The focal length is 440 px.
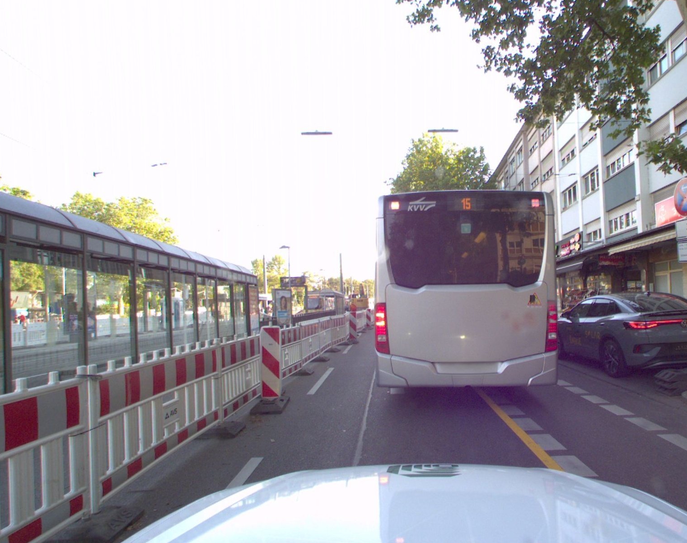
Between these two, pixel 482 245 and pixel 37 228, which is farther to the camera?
pixel 37 228

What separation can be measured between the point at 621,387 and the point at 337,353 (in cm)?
819

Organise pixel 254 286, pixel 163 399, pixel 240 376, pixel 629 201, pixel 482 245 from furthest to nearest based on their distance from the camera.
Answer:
pixel 629 201 > pixel 254 286 > pixel 240 376 > pixel 482 245 > pixel 163 399

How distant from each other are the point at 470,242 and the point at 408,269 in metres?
0.91

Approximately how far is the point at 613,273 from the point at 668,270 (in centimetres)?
431

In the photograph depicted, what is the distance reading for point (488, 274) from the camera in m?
5.65

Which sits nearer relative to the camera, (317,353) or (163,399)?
(163,399)

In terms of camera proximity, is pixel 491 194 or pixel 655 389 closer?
pixel 491 194

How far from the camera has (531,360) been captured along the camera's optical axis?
215 inches

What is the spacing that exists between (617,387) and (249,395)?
6.01 metres

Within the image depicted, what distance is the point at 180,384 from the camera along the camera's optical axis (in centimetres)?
453

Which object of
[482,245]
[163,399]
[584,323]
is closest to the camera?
[163,399]

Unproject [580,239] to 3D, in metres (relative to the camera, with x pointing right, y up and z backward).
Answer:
(11.58, 1.59, -19.82)

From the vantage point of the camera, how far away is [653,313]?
6.88 meters

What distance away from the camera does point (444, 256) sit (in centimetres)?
576

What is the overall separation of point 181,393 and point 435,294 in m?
3.19

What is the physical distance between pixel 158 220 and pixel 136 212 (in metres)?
4.34

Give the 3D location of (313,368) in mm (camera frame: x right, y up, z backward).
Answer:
(-609, -2222, -10241)

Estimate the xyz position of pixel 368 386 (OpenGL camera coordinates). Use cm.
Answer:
(49, -205, -786)

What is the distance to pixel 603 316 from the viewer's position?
8.03m

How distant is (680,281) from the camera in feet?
49.0

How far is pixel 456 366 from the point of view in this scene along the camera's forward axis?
5.62 metres

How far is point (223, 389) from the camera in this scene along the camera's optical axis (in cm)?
552
